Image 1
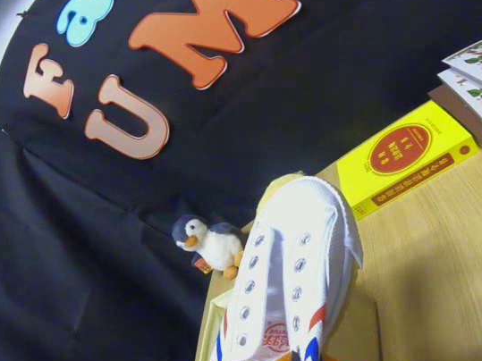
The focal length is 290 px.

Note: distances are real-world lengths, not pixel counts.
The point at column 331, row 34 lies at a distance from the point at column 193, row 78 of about 38.0 centimetres.
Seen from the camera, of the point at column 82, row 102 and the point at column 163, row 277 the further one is the point at column 163, row 277.
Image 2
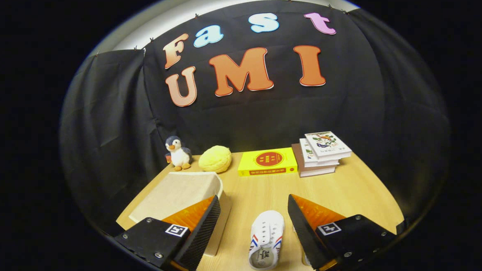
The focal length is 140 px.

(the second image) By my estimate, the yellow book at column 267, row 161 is 59.5 centimetres from the camera.
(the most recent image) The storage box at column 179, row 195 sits 29.3 centimetres from the camera.
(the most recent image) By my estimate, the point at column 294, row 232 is 25.2 centimetres from the camera.
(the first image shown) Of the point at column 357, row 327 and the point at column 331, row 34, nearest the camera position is the point at column 357, row 327.
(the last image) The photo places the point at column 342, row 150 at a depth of 44.2 centimetres.
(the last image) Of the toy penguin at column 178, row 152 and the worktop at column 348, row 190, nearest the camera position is the worktop.
